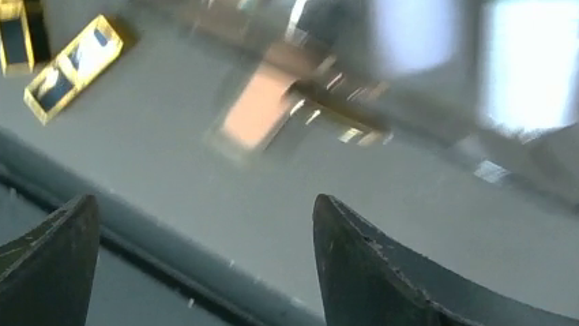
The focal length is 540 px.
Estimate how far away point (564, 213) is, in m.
0.283
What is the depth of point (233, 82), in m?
0.317
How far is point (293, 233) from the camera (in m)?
0.330
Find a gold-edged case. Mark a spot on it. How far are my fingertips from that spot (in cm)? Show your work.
Where the fingertips would meet: pixel (205, 205), depth ≈ 14.9 cm
Gold-edged case: pixel (100, 45), depth ≈ 31.1 cm
Forward = object depth - fingertip depth = 31.1 - 14.9 = 16.2 cm
Right of the fingertips ≈ -6.6 cm
Down from the fingertips ≈ -7.1 cm
Straight-line distance = sqrt(forward^2 + right^2 + down^2) = sqrt(16.2^2 + (-6.6)^2 + (-7.1)^2) = 18.9 cm
